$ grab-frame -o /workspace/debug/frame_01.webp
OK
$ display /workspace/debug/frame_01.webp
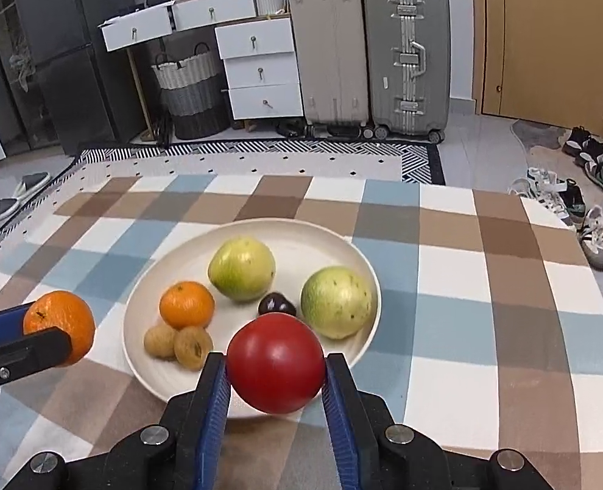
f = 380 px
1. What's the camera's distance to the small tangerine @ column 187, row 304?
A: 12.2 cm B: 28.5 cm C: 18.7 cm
B: 28.5 cm
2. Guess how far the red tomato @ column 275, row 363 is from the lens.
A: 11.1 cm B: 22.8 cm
A: 11.1 cm
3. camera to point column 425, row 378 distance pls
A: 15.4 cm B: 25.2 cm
B: 25.2 cm
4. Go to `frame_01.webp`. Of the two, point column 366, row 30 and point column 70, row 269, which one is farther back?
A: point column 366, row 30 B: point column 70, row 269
A: point column 366, row 30
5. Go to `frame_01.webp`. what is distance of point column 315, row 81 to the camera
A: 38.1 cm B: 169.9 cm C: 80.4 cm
B: 169.9 cm
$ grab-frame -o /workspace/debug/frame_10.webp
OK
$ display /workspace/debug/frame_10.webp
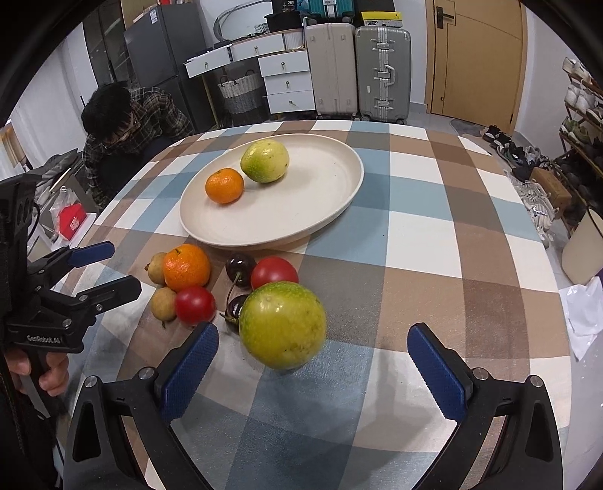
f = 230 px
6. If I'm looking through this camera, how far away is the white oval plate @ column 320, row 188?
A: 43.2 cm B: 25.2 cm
B: 25.2 cm
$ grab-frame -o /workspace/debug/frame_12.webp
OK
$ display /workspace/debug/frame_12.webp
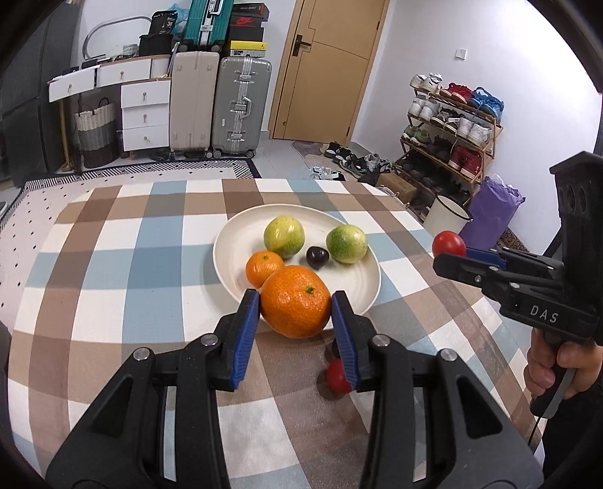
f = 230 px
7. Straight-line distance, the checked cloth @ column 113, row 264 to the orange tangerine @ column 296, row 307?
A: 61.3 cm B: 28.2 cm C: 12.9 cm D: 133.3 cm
B: 28.2 cm
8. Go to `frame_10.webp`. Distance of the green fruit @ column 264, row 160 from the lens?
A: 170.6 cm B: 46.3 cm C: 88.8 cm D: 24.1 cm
D: 24.1 cm
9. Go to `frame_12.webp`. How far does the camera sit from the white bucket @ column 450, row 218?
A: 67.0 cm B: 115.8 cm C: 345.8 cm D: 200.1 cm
B: 115.8 cm
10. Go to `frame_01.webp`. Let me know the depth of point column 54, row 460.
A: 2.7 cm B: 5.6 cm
B: 5.6 cm
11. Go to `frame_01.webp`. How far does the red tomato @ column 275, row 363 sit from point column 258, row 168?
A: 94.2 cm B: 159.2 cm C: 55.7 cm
B: 159.2 cm
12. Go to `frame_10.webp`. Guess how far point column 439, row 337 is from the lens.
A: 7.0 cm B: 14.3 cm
B: 14.3 cm
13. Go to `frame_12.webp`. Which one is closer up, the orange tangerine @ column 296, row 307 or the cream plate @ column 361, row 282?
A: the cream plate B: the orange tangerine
B: the orange tangerine
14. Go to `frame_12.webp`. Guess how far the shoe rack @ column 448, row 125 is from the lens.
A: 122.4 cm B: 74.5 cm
A: 122.4 cm
